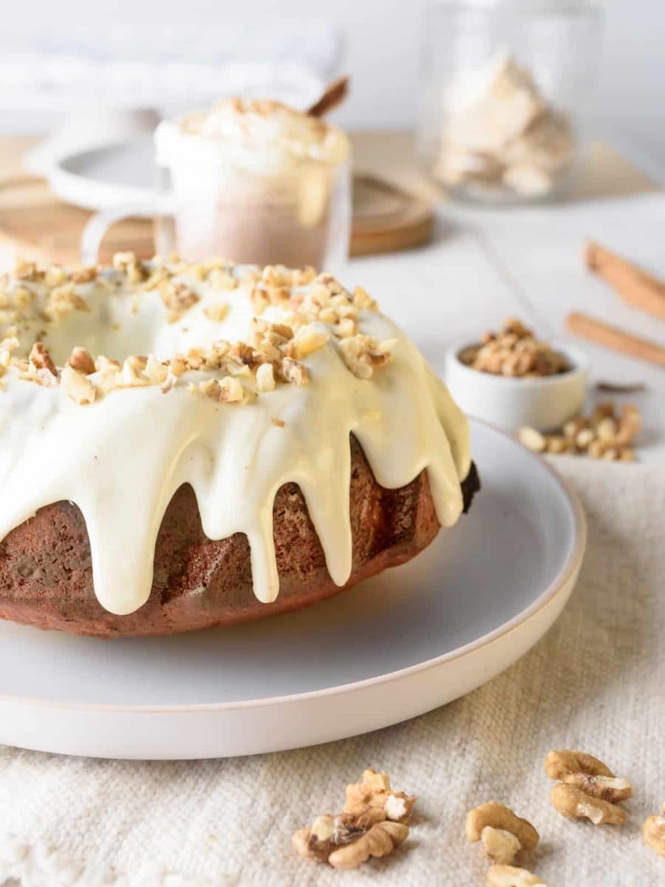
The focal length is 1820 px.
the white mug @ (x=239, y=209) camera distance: 83 centimeters.
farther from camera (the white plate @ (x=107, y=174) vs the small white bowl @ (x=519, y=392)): The white plate.
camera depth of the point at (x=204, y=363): 59 centimeters.
